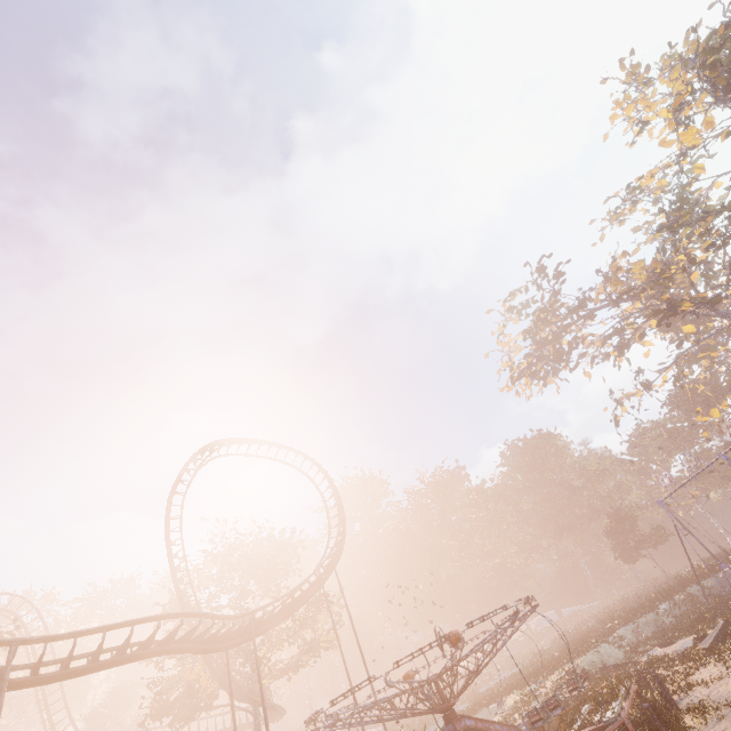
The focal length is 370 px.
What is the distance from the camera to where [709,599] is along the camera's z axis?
86.6 ft

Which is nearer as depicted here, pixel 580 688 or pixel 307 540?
pixel 580 688

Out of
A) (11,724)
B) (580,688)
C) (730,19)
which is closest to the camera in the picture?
(580,688)

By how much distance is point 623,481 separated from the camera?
57.8 meters

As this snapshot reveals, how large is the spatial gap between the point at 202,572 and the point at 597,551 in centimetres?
6504

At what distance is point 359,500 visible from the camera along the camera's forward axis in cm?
7975

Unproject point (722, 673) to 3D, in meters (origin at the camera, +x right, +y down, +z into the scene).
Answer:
(10.72, 9.24, 10.98)

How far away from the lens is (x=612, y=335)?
33.1 metres

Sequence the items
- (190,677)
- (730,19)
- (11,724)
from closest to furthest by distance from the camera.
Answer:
(190,677)
(730,19)
(11,724)

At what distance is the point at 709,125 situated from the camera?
29.1 metres

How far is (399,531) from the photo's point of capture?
73.9 metres

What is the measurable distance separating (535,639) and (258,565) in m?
70.8

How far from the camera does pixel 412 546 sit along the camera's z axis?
2571 inches

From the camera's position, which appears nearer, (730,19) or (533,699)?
(533,699)

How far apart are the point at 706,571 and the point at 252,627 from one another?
34.4 m

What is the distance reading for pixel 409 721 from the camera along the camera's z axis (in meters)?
43.4

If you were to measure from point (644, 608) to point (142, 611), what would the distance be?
87.8 m

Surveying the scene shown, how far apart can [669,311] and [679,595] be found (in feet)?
72.9

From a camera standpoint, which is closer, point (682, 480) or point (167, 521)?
point (167, 521)

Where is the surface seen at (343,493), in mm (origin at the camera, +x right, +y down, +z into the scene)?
(-4833, 27883, 79312)

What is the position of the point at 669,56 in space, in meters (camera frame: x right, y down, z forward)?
(22.68, -23.02, 27.23)

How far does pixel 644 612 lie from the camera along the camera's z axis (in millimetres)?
28484

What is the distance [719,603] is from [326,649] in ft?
96.2
